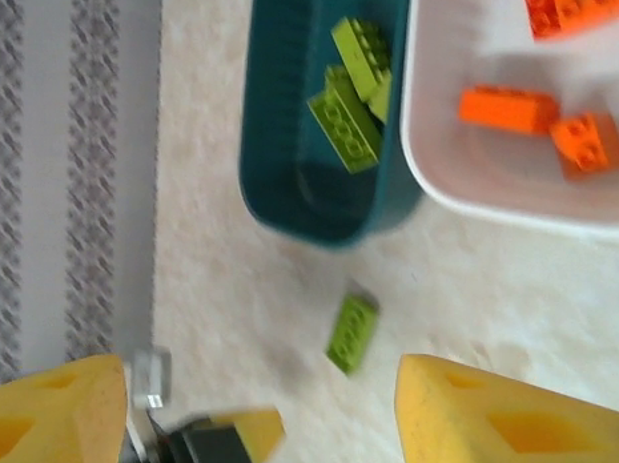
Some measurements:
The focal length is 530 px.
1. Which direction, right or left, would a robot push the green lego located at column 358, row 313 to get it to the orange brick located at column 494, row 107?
right
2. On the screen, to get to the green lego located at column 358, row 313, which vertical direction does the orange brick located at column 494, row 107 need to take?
down
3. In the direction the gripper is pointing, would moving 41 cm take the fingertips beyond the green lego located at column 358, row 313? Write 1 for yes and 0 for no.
1
